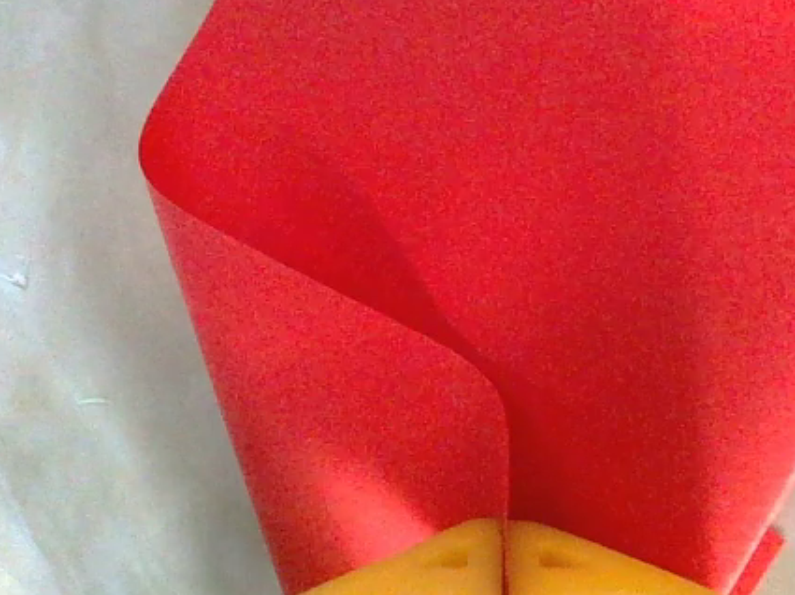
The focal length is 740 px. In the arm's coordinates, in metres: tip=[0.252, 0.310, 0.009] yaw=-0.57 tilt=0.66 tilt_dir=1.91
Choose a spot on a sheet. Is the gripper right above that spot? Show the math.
Sheet: at (650, 161)
Spot straight below the gripper: (504, 557)
Error right in the image ≈ 0.019 m
Error up in the image ≈ 0.049 m
Image right, in the arm's axes = (cos(yaw), sin(yaw)) = (cos(-0.57), sin(-0.57)) = (0.842, -0.540)
Image up, in the arm's axes = (-sin(yaw), cos(yaw)) = (0.540, 0.842)
Move = error right × image right + error up × image up = 0.019 × (0.842, -0.540) + 0.049 × (0.540, 0.842) = (0.042, 0.031) m
Goal = tip + move = (0.252, 0.310) + (0.042, 0.031) = (0.294, 0.341) m
Distance to move = √(0.042² + 0.031²) = 0.052 m
Lined up (within 0.02 m)? 0.052 ≥ 0.02, so no
